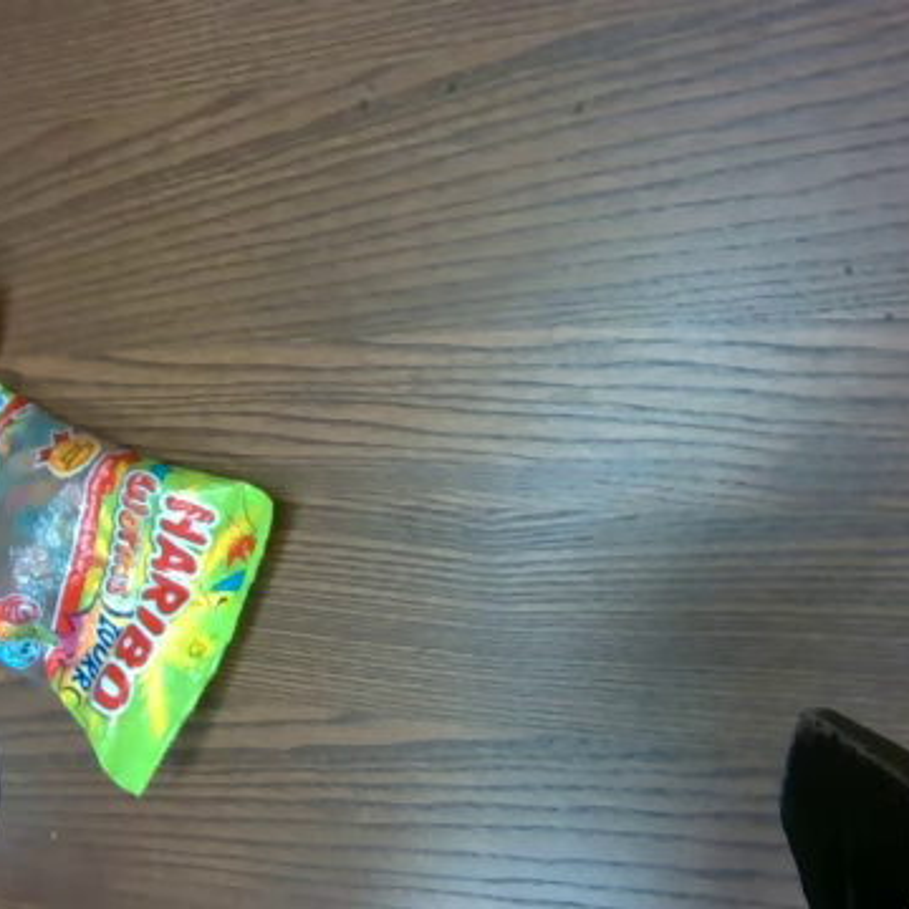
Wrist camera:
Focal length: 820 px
Is the snack pouch at pixel (97, 551) less than 8 inches from where the fingers end?
no
